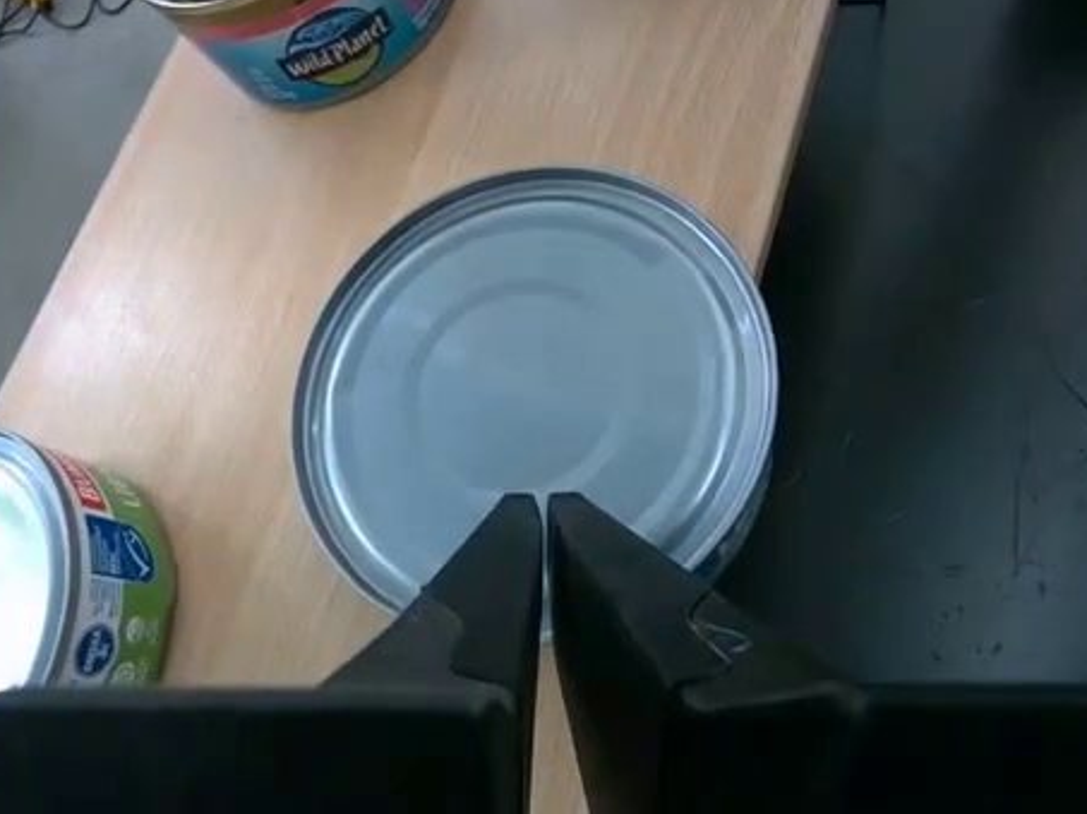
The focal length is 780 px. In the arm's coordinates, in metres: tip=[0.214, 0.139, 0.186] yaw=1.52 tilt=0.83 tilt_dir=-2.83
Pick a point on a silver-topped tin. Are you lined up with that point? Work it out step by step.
Silver-topped tin: pixel (536, 382)
Spot straight below the gripper: (697, 649)
Error right in the picture ≈ -0.004 m
Error up in the picture ≈ 0.029 m
Picture right, in the arm's axes = (cos(yaw), sin(yaw)) = (cos(1.52), sin(1.52)) = (0.051, 0.999)
Picture up, in the arm's axes = (-sin(yaw), cos(yaw)) = (-0.999, 0.051)
Move = error right · picture right + error up · picture up = -0.004 · (0.051, 0.999) + 0.029 · (-0.999, 0.051) = (-0.029, -0.003) m
Target = tip + move = (0.214, 0.139) + (-0.029, -0.003) = (0.185, 0.136) m
Length of the move = √((-0.029)² + (-0.003)²) = 0.029 m
Lined up (within 0.02 m)? 0.029 ≥ 0.02, so no
